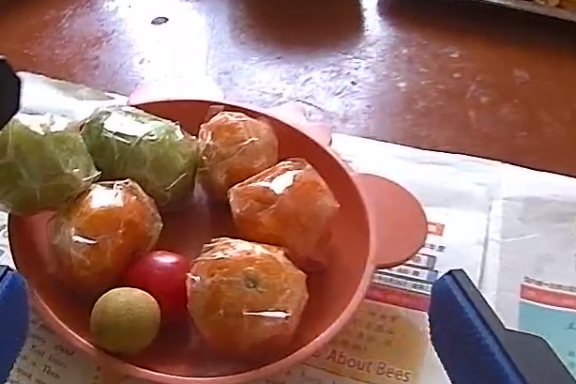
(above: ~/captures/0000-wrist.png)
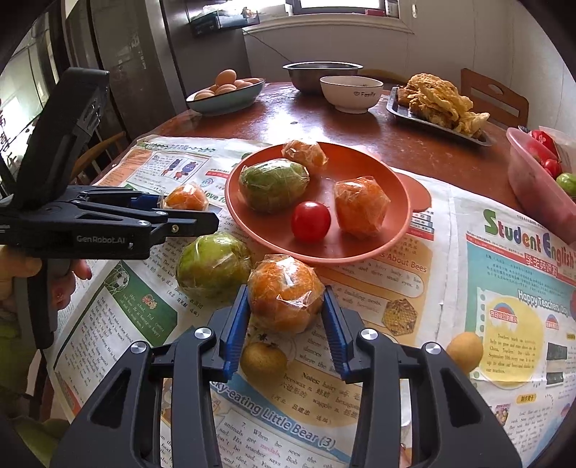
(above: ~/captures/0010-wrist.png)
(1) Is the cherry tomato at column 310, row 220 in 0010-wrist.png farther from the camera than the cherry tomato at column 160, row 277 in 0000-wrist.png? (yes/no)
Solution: no
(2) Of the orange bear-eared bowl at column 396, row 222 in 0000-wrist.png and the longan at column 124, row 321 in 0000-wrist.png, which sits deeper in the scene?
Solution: orange bear-eared bowl
